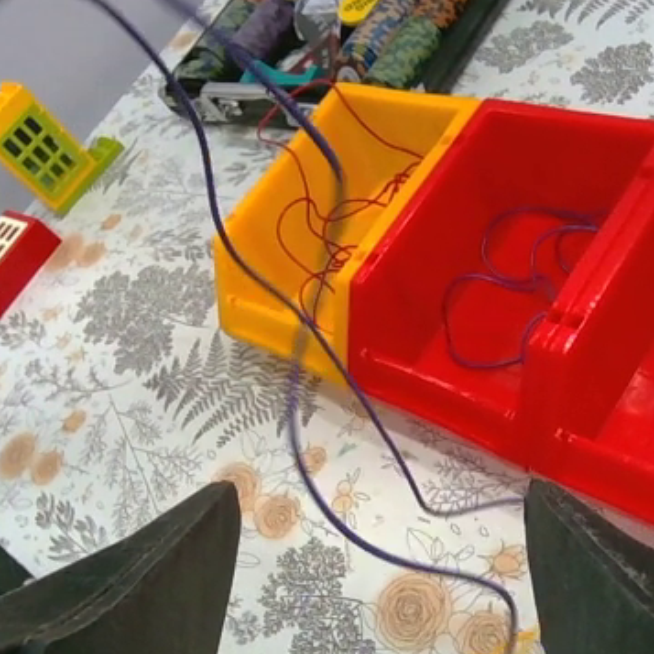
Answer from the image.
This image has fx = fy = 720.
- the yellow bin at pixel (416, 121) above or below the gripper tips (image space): above
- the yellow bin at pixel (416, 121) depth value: 44.7 centimetres
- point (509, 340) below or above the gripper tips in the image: above
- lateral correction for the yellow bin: right
